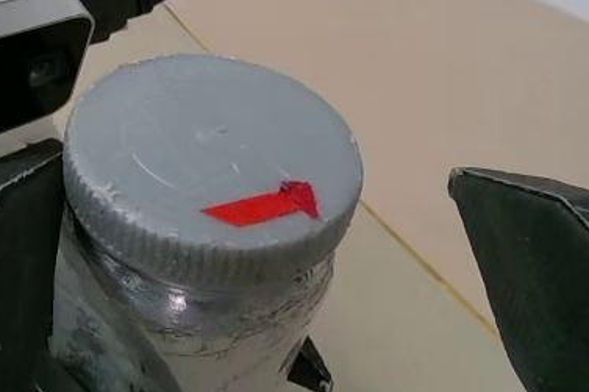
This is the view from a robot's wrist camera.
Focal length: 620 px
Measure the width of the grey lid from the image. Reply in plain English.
To fit around the grey lid, the fingers should spread 1.7 inches.
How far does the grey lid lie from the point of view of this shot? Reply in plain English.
The grey lid lies at roughly 3.7 inches from the camera.
